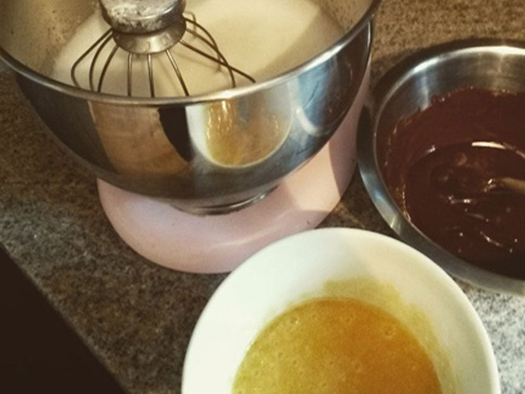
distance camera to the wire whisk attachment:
26.9 in
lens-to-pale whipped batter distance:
31.6 in
